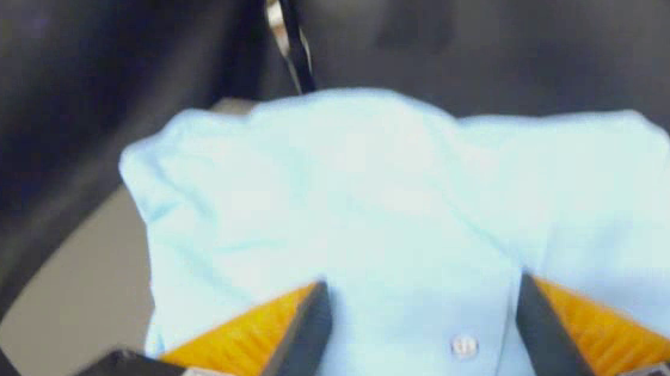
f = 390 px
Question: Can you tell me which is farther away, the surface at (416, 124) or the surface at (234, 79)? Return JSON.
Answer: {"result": "surface at (234, 79)"}

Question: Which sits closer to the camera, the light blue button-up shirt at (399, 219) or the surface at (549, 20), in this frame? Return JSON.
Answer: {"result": "light blue button-up shirt at (399, 219)"}

